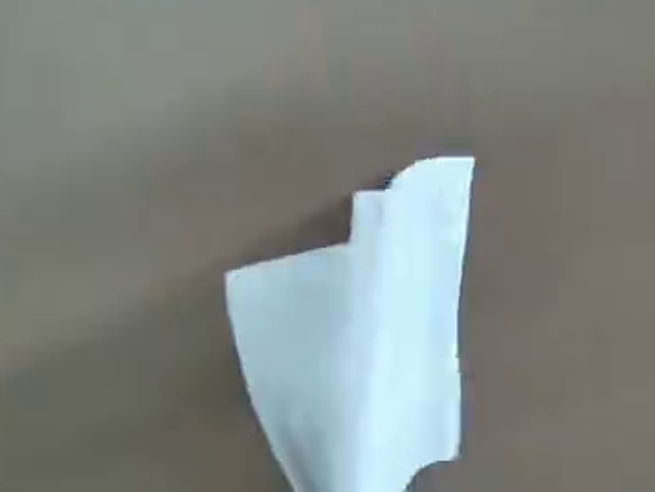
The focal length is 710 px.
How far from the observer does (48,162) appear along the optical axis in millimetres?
253

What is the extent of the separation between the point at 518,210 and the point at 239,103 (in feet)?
0.362

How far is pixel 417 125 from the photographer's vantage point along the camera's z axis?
0.261m

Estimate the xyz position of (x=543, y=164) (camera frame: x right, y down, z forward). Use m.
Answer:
(0.082, -0.031, 0.268)

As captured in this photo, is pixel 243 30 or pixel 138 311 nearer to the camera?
pixel 243 30

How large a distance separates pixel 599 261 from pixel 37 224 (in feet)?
0.695

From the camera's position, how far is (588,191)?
0.894 feet

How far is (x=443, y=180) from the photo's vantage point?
0.862ft

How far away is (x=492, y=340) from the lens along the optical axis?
285 mm

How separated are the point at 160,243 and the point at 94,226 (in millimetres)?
23

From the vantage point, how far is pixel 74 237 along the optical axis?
10.24 inches

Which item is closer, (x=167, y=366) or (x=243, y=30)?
(x=243, y=30)

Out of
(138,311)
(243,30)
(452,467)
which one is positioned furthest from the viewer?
(452,467)

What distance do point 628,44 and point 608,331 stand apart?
11.3 cm

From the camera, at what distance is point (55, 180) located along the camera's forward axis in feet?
0.836

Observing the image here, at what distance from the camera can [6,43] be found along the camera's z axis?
0.798 ft

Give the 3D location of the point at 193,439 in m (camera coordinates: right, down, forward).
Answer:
(-0.053, 0.078, 0.284)

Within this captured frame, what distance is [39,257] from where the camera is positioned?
0.261 meters

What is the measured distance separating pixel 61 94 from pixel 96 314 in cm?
7.7

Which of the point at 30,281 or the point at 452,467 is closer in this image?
the point at 30,281

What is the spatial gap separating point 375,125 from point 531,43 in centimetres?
6.3

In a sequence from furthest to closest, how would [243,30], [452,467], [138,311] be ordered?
[452,467]
[138,311]
[243,30]

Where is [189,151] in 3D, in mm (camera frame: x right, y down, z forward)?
(-47, -32, 256)
